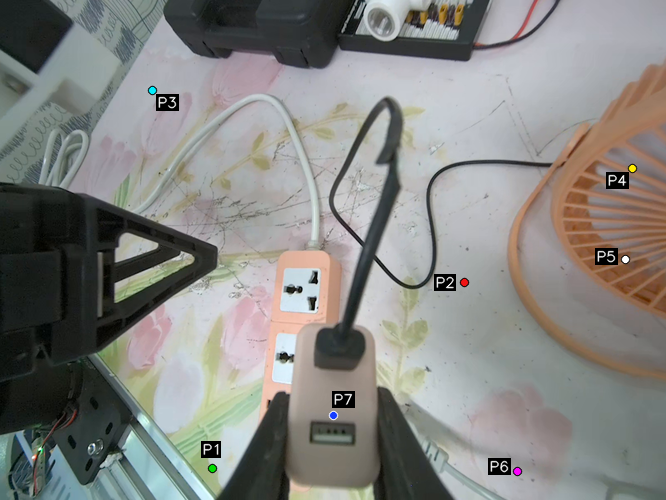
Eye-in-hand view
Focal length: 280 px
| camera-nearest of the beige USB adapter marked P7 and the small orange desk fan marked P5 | beige USB adapter |
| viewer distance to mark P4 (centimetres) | 12.5 |
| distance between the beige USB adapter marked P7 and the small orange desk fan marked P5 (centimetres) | 17.9 |
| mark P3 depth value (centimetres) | 42.3 |
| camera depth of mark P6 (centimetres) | 18.5 |
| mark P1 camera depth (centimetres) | 24.9 |
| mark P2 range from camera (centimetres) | 22.2 |
